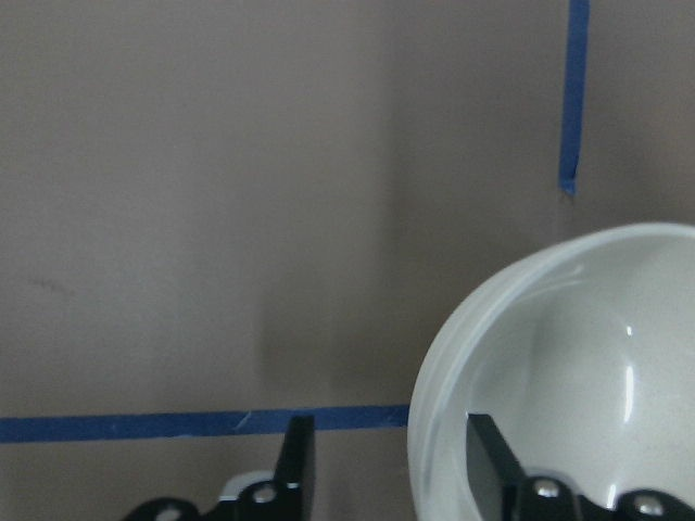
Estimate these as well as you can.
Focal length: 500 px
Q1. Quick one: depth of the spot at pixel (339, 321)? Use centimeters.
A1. 22.1cm

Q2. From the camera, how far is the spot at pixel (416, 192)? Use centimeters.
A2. 22.8cm

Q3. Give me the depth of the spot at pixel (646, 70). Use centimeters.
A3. 24.2cm

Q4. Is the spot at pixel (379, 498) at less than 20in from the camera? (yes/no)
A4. yes

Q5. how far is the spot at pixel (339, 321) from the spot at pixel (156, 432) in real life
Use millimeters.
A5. 89mm

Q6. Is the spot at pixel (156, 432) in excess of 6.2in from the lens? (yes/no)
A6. yes

